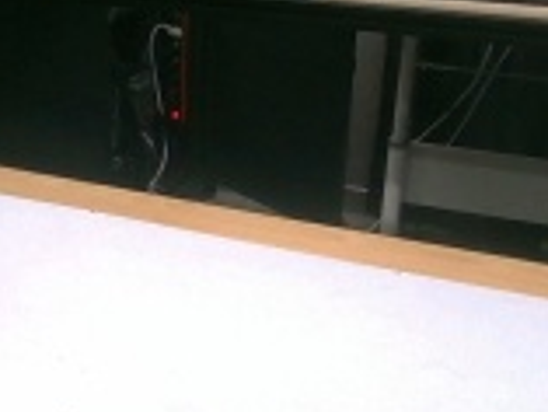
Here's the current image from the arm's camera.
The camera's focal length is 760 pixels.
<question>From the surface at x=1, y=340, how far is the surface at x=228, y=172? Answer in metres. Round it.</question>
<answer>Roughly 2.07 metres.</answer>
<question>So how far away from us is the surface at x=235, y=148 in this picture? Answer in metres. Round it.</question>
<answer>2.37 metres from the camera.</answer>
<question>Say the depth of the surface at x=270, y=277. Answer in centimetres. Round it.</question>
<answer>Estimated at 44 centimetres.</answer>
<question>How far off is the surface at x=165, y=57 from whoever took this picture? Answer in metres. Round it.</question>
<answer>It's about 2.26 metres away.</answer>
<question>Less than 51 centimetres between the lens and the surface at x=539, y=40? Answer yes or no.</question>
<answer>no</answer>
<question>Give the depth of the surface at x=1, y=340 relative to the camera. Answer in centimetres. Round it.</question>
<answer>It's about 35 centimetres away.</answer>
